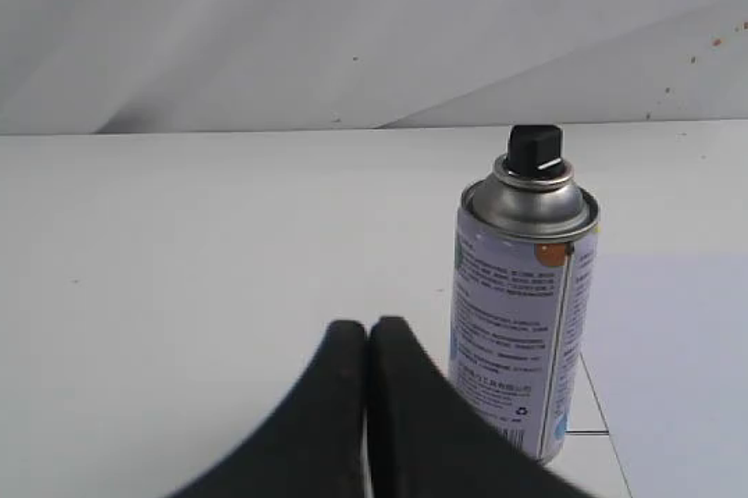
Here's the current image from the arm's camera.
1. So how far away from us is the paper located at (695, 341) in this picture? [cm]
approx. 40.9 cm
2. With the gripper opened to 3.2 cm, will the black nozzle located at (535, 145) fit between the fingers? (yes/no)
yes
